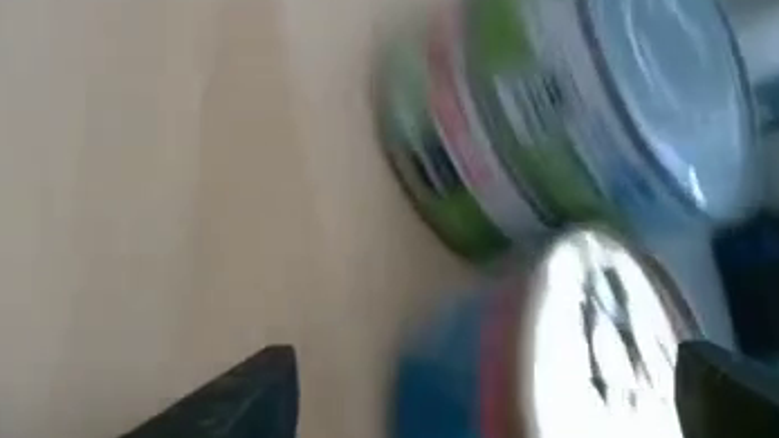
Q: To have my jaws aim straight at the blue tin seen at <555, 423>, which way in my camera view: up or down? Return JSON.
A: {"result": "down"}
